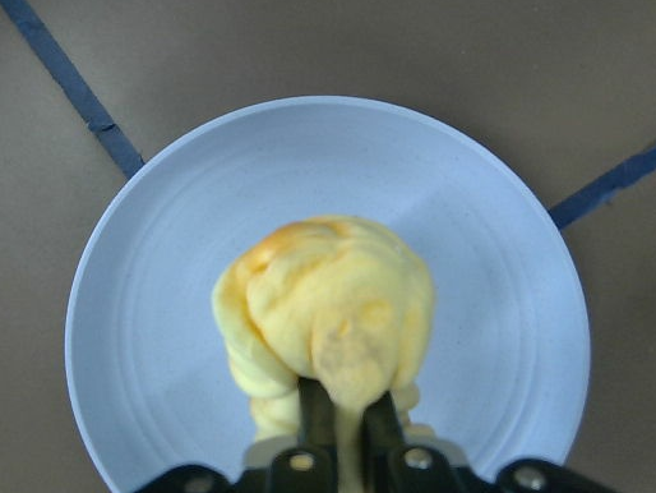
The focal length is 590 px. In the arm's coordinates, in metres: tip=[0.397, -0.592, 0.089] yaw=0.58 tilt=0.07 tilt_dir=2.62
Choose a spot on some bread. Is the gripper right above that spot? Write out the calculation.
Bread: pixel (323, 298)
Spot straight below the gripper: (334, 321)
Gap right in the image ≈ -0.004 m
Gap up in the image ≈ 0.032 m
Image right, in the arm's axes = (cos(yaw), sin(yaw)) = (cos(0.58), sin(0.58)) = (0.836, 0.548)
Image up, in the arm's axes = (-sin(yaw), cos(yaw)) = (-0.548, 0.836)
Move = gap right × image right + gap up × image up = -0.004 × (0.836, 0.548) + 0.032 × (-0.548, 0.836) = (-0.021, 0.025) m
New position = tip + move = (0.397, -0.592) + (-0.021, 0.025) = (0.376, -0.567) m
Length of the move = √((-0.021)² + 0.025²) = 0.033 m
Lined up (within 0.02 m)? 0.033 ≥ 0.02, so no
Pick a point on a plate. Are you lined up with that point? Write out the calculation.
Plate: pixel (169, 273)
Spot straight below the gripper: (334, 321)
Gap right in the image ≈ -0.068 m
Gap up in the image ≈ 0.024 m
Image right, in the arm's axes = (cos(yaw), sin(yaw)) = (cos(0.58), sin(0.58)) = (0.836, 0.548)
Image up, in the arm's axes = (-sin(yaw), cos(yaw)) = (-0.548, 0.836)
Move = gap right × image right + gap up × image up = -0.068 × (0.836, 0.548) + 0.024 × (-0.548, 0.836) = (-0.070, -0.017) m
New position = tip + move = (0.397, -0.592) + (-0.070, -0.017) = (0.327, -0.609) m
Length of the move = √((-0.070)² + (-0.017)²) = 0.072 m
Lined up (within 0.02 m)? 0.072 ≥ 0.02, so no
